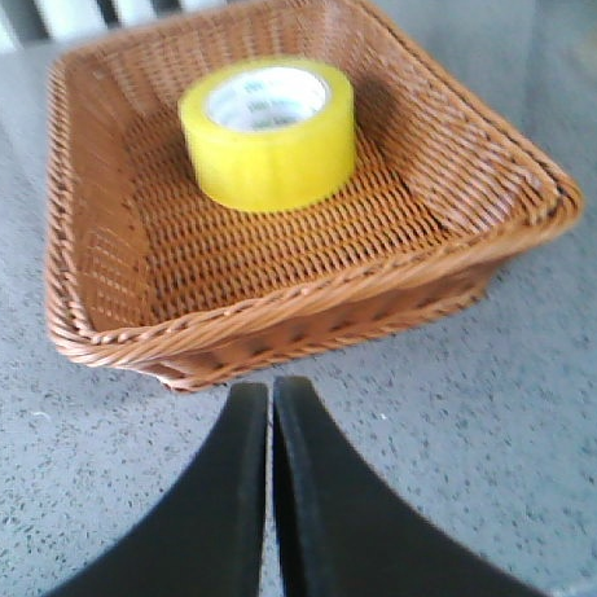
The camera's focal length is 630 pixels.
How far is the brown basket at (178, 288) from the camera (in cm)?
32.3
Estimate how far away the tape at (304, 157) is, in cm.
38.9
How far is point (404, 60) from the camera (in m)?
0.41
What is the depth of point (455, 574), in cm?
6.1
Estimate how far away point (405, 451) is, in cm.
27.2
